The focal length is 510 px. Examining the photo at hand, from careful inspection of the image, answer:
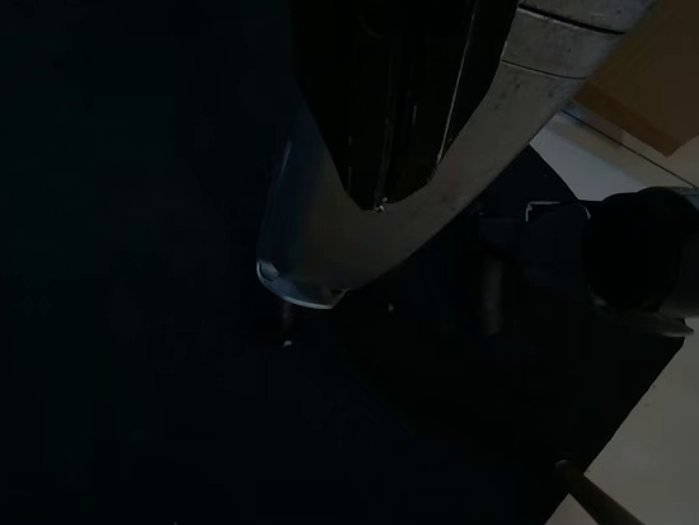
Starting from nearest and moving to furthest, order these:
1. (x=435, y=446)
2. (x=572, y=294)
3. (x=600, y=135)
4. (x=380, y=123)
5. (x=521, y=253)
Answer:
(x=380, y=123)
(x=572, y=294)
(x=521, y=253)
(x=435, y=446)
(x=600, y=135)

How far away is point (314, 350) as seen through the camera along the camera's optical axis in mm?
618

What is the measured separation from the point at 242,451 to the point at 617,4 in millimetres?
572

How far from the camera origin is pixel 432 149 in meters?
0.082

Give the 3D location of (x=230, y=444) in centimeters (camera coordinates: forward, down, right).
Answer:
(57.3, 21.0, -13.9)

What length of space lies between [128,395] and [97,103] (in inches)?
13.95

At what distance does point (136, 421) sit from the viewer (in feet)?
1.807

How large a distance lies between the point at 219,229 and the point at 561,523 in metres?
0.599

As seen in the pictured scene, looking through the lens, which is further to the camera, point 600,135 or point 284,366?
point 600,135

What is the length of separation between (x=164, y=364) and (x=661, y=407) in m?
0.703

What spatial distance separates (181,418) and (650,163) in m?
0.832

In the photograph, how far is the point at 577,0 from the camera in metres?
0.109

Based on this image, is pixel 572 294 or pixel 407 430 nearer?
pixel 572 294

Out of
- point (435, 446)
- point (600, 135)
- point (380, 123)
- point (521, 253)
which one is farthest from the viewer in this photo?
point (600, 135)

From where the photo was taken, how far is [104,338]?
55.7 cm

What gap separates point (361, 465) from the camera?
0.613m

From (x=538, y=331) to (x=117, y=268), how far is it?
55.8 cm

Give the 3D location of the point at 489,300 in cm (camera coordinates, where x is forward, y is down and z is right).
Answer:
(67.4, 5.0, 18.7)

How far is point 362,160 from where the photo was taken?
85mm

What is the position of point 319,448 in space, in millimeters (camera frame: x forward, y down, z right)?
(602, 224, -37)

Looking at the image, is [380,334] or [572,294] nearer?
[572,294]

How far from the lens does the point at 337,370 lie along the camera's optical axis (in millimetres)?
622

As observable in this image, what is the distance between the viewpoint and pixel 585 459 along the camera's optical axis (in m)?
0.697
